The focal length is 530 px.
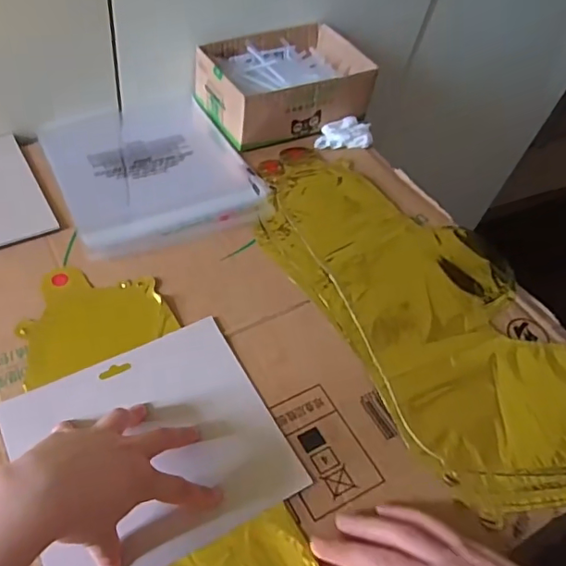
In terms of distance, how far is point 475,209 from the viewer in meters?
1.549

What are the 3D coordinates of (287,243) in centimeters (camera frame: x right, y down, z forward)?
(0.2, -4.0, 54.6)

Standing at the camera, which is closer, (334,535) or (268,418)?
(334,535)

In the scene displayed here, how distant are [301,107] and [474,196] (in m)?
1.036

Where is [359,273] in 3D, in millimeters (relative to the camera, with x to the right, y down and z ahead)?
(71, -9, 525)

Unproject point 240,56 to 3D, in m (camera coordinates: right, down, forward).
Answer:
(-0.056, -0.286, 0.675)

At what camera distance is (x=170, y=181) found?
1.897ft

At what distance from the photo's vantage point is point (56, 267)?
1.579 feet

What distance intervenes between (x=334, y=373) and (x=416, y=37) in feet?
1.955

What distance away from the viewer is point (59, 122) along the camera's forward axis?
618 millimetres

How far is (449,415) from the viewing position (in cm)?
45.0

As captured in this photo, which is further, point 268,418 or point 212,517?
point 268,418

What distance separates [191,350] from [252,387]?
61 mm

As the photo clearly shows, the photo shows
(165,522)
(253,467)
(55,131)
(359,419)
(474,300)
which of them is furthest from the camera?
(55,131)

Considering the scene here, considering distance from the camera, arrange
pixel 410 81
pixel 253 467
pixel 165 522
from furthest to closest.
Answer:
1. pixel 410 81
2. pixel 253 467
3. pixel 165 522

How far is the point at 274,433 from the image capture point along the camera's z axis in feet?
1.373

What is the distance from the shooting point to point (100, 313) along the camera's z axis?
1.499 feet

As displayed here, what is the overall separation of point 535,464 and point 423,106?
4.132 feet

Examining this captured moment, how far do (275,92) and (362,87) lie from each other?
0.125 m

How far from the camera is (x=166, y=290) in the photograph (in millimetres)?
485

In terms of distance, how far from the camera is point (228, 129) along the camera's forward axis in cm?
62.4

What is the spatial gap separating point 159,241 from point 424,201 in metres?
0.301

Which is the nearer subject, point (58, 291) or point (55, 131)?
point (58, 291)
